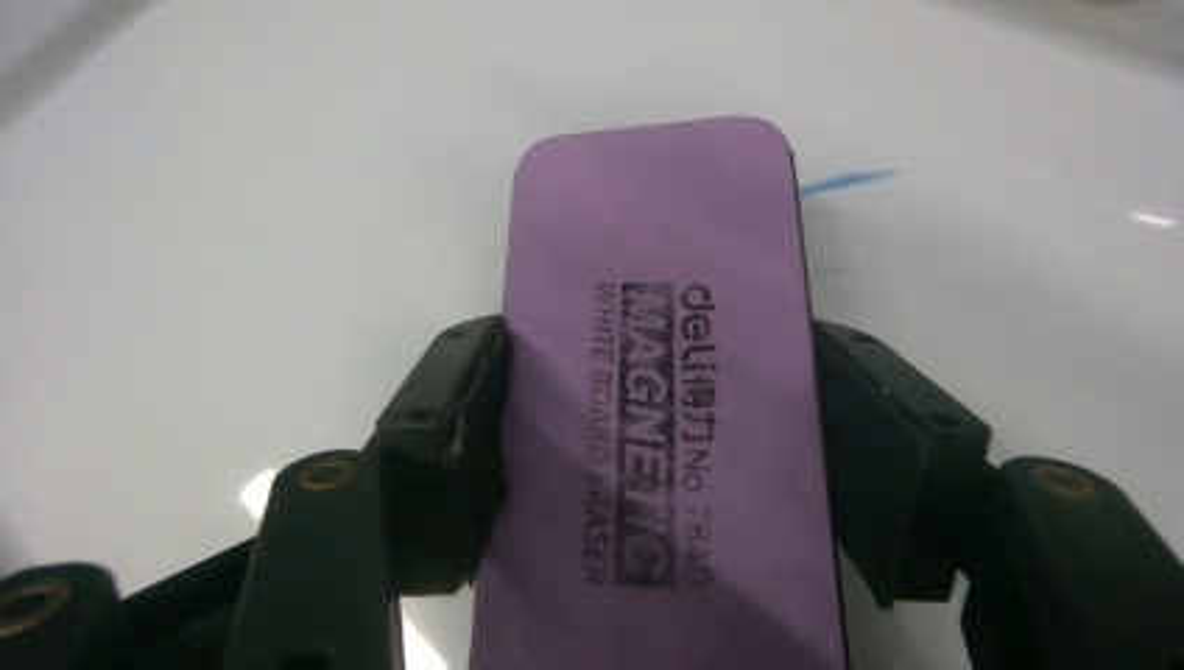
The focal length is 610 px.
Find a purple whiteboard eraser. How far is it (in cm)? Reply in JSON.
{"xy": [660, 565], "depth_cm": 7.7}
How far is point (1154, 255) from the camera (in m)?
0.12
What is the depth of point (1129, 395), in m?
0.11
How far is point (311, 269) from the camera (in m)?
0.15
